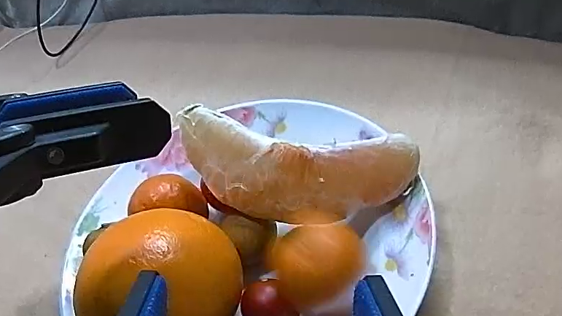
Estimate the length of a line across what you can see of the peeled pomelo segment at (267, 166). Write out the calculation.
Real span ≈ 9.9 cm
Edges: (186, 155), (406, 187)
Apparent span = √((406 − 186)² + (187 − 155)²) = 222 px
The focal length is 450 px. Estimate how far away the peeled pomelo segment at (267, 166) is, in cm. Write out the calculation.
Depth = focal length × real span ÷ apparent span = 450 × 9.9 ÷ 222 = 20.1 cm
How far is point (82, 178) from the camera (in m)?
0.300
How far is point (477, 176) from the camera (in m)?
0.215
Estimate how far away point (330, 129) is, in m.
0.233
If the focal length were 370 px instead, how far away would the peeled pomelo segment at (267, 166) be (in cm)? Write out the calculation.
Depth = focal length × real span ÷ apparent span = 370 × 9.9 ÷ 222 = 16.5 cm
